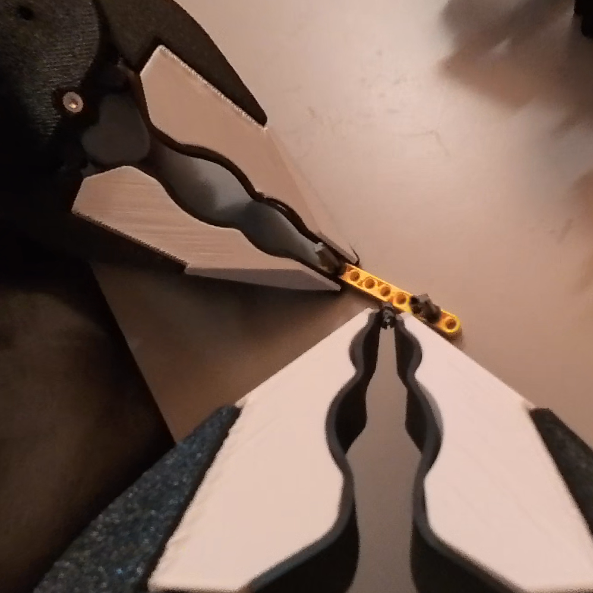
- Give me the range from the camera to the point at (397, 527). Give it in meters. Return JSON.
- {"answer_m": 0.176}
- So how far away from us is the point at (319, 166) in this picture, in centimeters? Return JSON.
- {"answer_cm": 24.9}
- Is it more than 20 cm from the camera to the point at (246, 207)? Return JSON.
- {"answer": true}
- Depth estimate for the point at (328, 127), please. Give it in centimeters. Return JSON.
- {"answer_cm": 25.4}
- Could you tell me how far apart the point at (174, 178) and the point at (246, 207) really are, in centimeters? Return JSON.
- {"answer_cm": 4.9}
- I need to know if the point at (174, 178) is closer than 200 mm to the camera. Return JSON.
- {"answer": false}
